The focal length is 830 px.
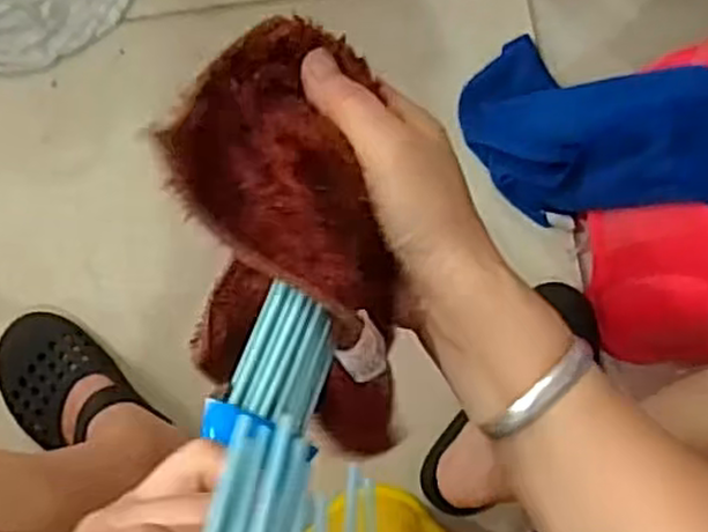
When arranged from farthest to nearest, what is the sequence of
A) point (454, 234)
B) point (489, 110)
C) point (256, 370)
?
point (489, 110), point (454, 234), point (256, 370)

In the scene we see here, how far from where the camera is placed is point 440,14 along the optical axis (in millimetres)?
862

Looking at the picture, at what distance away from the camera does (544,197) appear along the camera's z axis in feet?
2.611

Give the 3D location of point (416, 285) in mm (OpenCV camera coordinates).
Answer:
(26, 9, 343)

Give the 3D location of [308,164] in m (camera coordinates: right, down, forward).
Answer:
(-0.017, -0.037, 0.322)

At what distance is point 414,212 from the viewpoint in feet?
1.097

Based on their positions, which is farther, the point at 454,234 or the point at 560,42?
the point at 560,42

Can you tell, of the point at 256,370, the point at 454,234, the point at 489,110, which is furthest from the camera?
the point at 489,110

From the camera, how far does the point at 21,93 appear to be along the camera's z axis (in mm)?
827

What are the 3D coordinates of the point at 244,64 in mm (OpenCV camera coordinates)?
(-43, -78, 340)

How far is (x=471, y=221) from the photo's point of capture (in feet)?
1.111

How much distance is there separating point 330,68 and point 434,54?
1.715ft

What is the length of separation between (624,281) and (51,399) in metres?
0.530

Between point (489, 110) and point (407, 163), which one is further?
point (489, 110)

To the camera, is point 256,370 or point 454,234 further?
point 454,234

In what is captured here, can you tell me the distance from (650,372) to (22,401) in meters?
0.600

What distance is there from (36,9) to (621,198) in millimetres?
563

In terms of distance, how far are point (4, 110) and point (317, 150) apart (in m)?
0.595

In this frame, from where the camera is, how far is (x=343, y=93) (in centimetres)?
34.6

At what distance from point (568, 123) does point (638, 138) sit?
99 millimetres

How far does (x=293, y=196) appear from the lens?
1.021ft

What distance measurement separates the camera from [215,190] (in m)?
0.304

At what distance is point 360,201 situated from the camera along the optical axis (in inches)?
12.99
